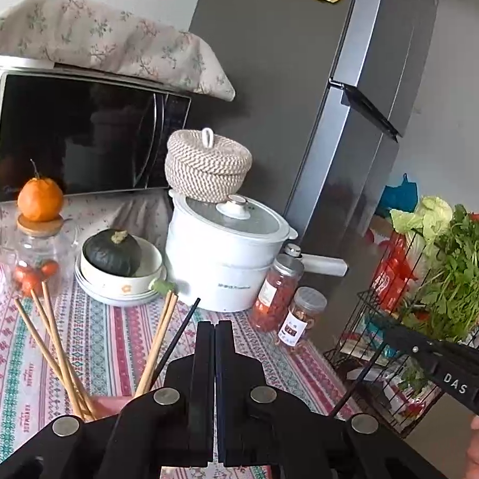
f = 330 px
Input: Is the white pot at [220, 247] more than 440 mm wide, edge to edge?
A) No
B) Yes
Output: A) No
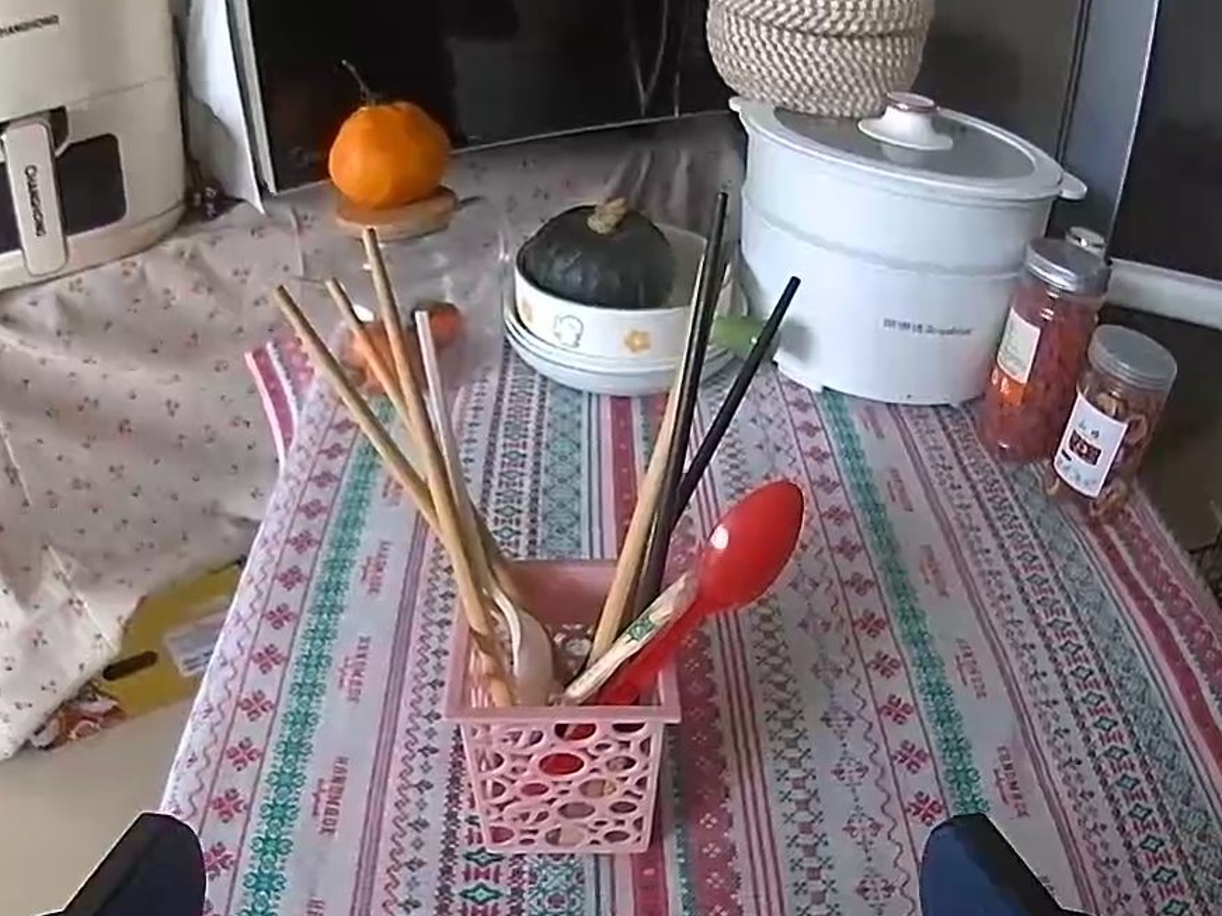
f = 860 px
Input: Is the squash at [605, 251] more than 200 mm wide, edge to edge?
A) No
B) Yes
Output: A) No
